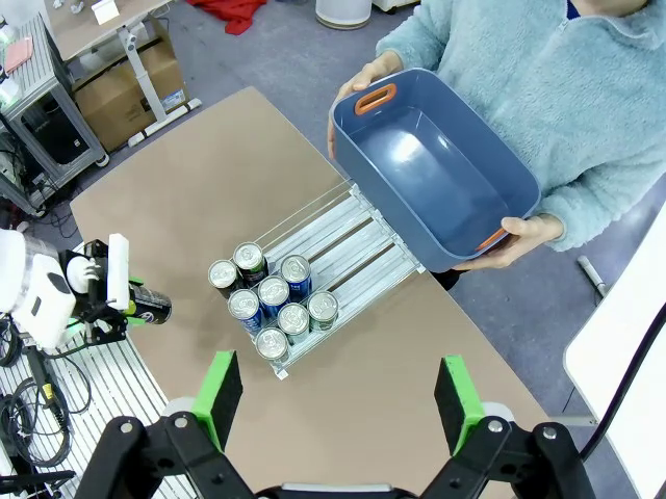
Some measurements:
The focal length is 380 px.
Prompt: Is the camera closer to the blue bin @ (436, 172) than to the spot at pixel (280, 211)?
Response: yes

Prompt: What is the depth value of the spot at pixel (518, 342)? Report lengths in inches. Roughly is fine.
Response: 66 in

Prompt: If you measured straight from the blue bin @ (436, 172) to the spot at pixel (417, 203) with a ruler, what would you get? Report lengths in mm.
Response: 73 mm

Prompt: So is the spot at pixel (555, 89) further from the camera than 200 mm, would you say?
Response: yes

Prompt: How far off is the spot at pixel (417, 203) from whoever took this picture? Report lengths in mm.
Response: 609 mm

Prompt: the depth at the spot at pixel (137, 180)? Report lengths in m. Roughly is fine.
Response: 0.84 m

